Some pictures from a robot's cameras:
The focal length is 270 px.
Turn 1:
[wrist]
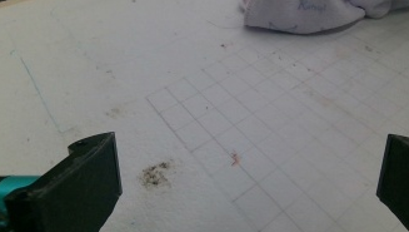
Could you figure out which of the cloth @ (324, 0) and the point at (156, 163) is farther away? the cloth @ (324, 0)
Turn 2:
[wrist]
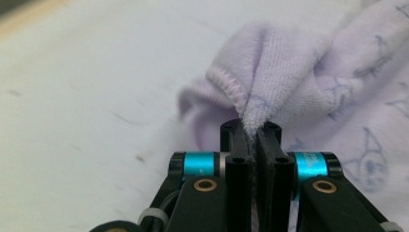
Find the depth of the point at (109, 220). 19.3 cm
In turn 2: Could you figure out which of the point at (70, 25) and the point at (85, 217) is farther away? the point at (70, 25)
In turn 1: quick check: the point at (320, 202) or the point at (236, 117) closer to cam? the point at (320, 202)
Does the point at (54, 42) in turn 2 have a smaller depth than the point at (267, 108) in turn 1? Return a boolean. false
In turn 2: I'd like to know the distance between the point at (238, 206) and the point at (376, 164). 15.5 cm
